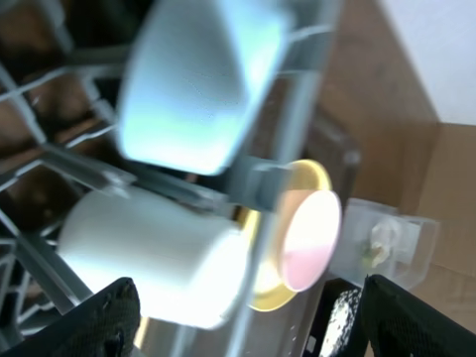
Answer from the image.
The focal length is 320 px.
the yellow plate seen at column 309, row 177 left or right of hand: right
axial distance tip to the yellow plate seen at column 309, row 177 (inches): 12
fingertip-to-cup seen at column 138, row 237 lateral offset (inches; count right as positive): -2
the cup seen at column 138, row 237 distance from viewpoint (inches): 7
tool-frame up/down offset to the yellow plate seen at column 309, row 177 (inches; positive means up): -4
